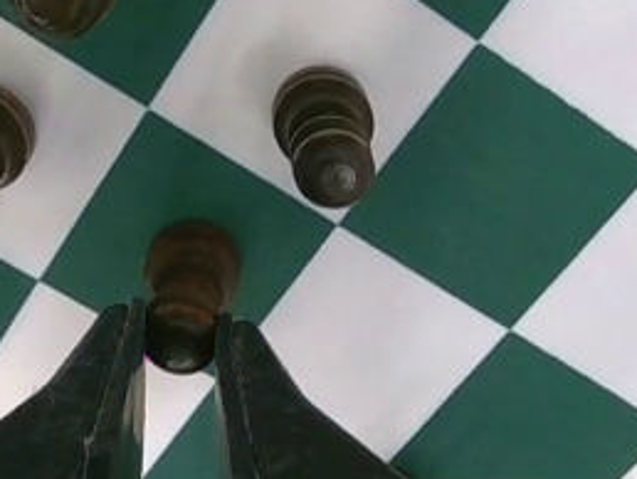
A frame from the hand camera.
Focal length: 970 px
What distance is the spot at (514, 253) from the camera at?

roughly 16.7 cm

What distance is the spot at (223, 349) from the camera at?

roughly 12.8 cm

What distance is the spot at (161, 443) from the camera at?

roughly 17.9 cm

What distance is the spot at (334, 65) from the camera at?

roughly 15.0 cm

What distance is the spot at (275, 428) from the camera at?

roughly 9.9 cm

